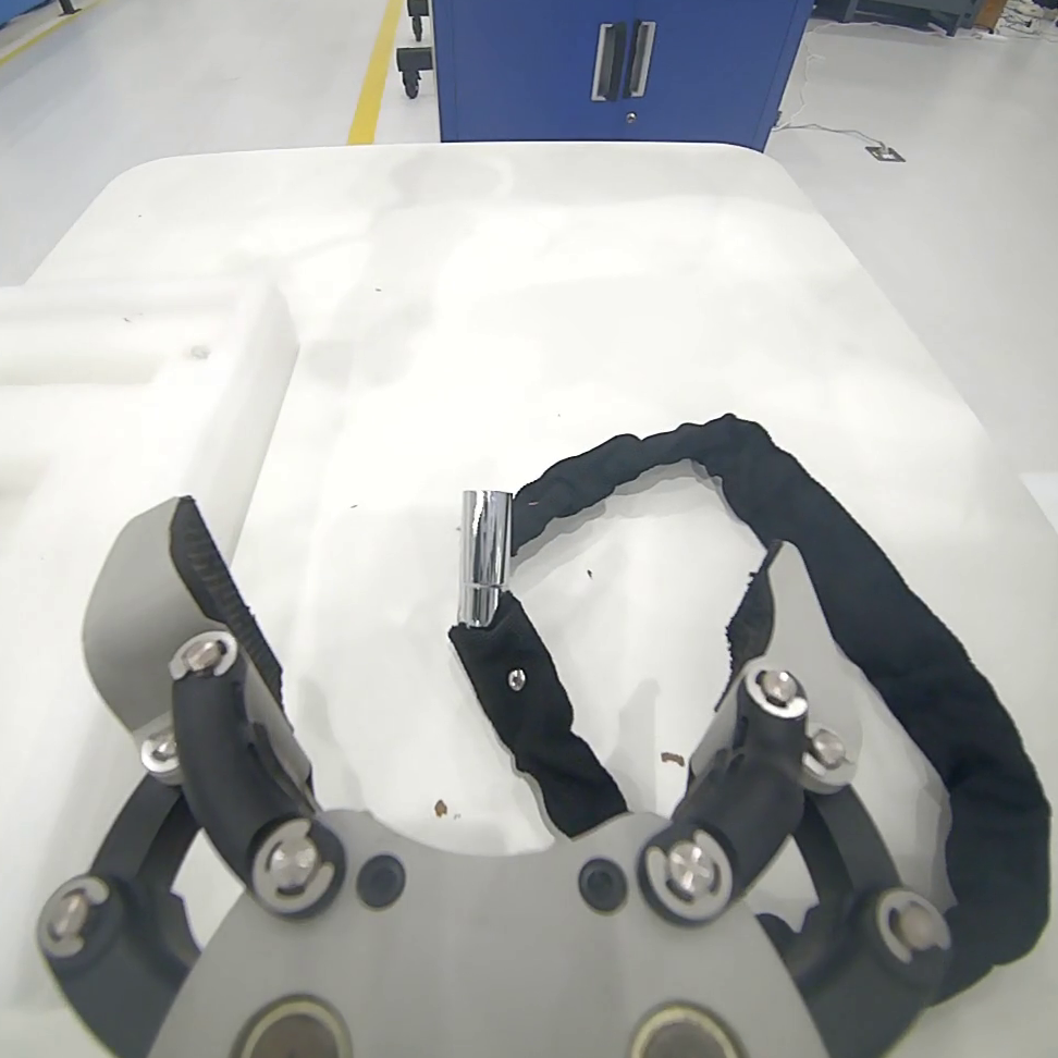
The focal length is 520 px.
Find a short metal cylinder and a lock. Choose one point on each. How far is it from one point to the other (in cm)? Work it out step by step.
Short metal cylinder: at (487, 555), depth ≈ 18.7 cm
Lock: at (919, 630), depth ≈ 18.2 cm
Offset in the image plane ≈ 15.8 cm
Depth offset = 18.7 - 18.2 = 0.5 cm
Total distance = sqrt(offset in the image plane^2 + depth offset^2) = sqrt(15.8^2 + 0.5^2) = 15.8 cm
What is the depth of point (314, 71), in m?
2.327
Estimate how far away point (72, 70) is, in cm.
253.7
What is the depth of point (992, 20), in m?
3.093
